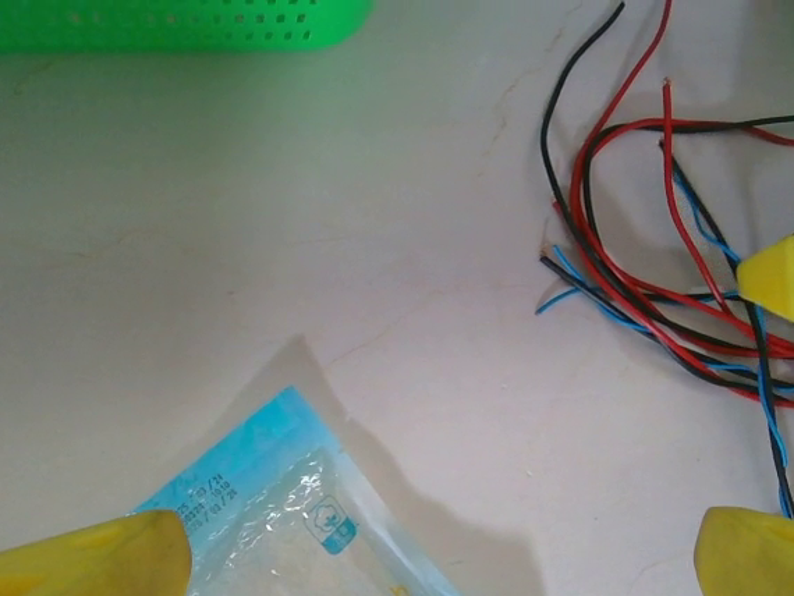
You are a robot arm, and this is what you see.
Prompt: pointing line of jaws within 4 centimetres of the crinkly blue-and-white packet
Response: No

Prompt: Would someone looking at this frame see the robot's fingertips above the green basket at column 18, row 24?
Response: No

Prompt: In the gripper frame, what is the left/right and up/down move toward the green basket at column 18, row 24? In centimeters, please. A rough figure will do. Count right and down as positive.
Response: (-13, -9)

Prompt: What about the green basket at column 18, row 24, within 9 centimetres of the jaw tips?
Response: No

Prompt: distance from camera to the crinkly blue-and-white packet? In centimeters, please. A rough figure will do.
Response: 18

